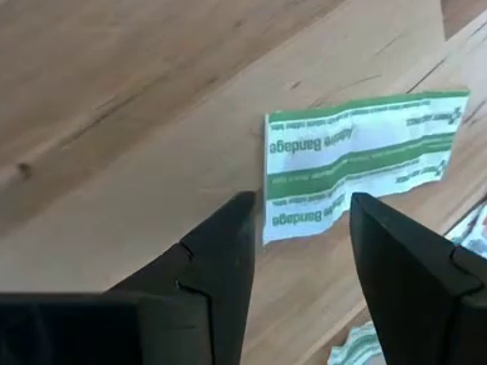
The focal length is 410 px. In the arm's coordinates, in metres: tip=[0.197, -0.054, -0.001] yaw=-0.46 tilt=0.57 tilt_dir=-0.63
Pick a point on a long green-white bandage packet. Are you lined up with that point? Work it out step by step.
Long green-white bandage packet: at (365, 154)
Where the gripper would land: (292, 206)
Offset right in the image: about 0.026 m
Offset up in the image: about 0.009 m
Image right, in the arm's axes = (cos(yaw), sin(yaw)) = (cos(-0.46), sin(-0.46)) = (0.896, -0.444)
Image up, in the arm's axes = (-sin(yaw), cos(yaw)) = (0.444, 0.896)
Move = offset right * image right + offset up * image up = 0.026 * (0.896, -0.444) + 0.009 * (0.444, 0.896) = (0.027, -0.003) m
Goal = tip + move = (0.197, -0.054) + (0.027, -0.003) = (0.224, -0.057) m
Length of the move = sqrt(0.027^2 + (-0.003)^2) = 0.027 m
Lined up (within 0.02 m)? 0.027 >= 0.02, so no
